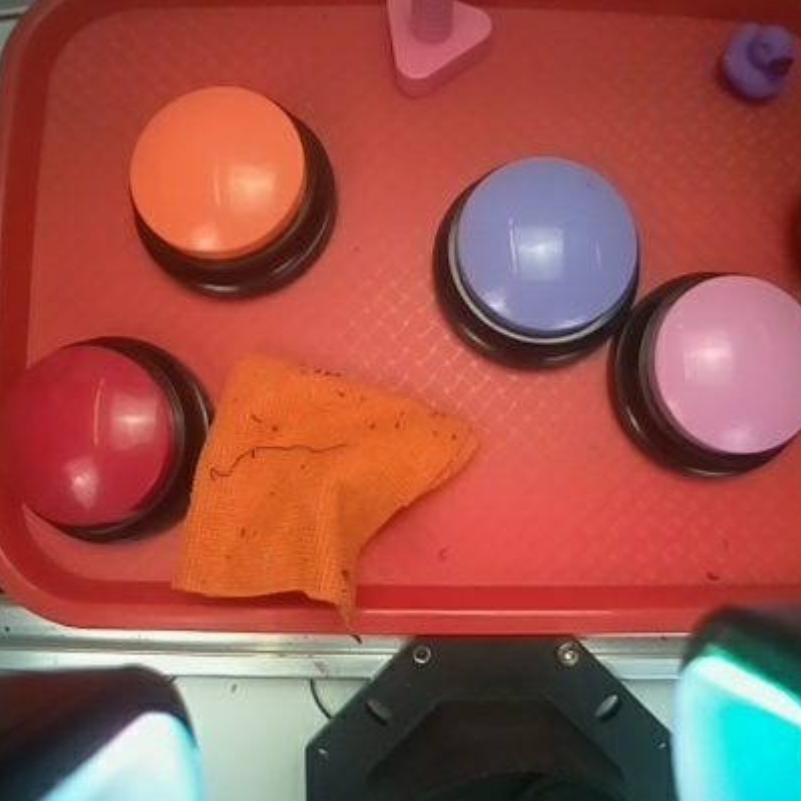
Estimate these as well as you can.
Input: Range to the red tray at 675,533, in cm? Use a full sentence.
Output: Relative to the camera, the red tray at 675,533 sits at a depth of 29.0 cm.
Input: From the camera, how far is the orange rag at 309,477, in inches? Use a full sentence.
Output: The range from the camera to the orange rag at 309,477 is 10.3 in.
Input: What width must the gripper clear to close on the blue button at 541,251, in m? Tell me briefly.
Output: The blue button at 541,251 measures 0.077 m across.
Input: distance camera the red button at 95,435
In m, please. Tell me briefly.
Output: The depth of the red button at 95,435 is 0.246 m.
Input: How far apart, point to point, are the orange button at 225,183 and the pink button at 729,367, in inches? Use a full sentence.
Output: The orange button at 225,183 and the pink button at 729,367 sit about 8.4 in from each other.
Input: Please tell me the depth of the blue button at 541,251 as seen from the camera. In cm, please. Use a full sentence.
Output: The camera sees the blue button at 541,251 at a depth of 25.9 cm.
